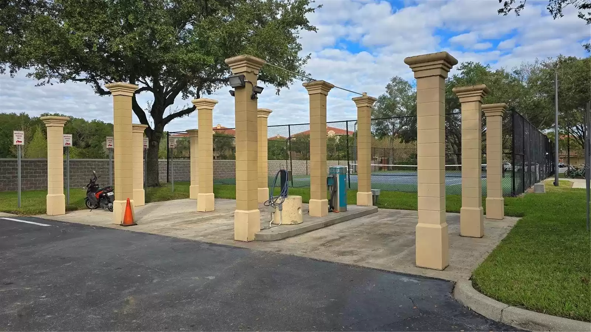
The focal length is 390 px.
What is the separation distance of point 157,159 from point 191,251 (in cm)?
1369

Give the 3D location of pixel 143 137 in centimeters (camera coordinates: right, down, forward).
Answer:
(-594, -110, 1516)

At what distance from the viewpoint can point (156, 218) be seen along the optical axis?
439 inches

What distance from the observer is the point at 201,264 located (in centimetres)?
611

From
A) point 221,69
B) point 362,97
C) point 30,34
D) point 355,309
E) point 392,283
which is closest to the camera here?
point 355,309

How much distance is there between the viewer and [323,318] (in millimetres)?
3953

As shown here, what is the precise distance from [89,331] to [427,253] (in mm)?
4445

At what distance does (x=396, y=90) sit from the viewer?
192 feet

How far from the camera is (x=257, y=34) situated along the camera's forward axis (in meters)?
16.3

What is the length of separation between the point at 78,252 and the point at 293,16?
14.5 m

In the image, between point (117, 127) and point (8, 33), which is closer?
point (117, 127)

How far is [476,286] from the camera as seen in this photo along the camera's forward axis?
464 centimetres

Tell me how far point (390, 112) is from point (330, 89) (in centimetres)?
4893

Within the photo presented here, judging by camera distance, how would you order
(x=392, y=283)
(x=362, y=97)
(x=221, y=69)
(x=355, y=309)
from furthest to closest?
(x=221, y=69)
(x=362, y=97)
(x=392, y=283)
(x=355, y=309)

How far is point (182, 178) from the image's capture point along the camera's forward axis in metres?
26.2

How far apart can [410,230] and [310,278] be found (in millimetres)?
4171

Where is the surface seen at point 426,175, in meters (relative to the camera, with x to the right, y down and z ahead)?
(1.95, 0.13, 5.79)

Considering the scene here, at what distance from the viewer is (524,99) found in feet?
109

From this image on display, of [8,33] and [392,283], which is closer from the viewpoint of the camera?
[392,283]

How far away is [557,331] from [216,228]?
724 centimetres

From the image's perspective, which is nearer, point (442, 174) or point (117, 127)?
point (442, 174)

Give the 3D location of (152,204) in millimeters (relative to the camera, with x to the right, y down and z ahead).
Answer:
(-5297, 1446, 14414)

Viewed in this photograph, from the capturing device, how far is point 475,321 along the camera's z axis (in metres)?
3.90
